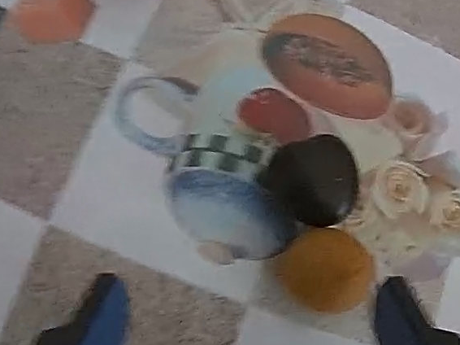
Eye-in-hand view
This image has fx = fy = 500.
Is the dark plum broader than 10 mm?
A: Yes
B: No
A: Yes
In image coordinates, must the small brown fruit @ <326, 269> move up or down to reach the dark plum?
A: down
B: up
B: up
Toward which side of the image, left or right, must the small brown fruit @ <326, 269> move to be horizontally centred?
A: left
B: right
A: left
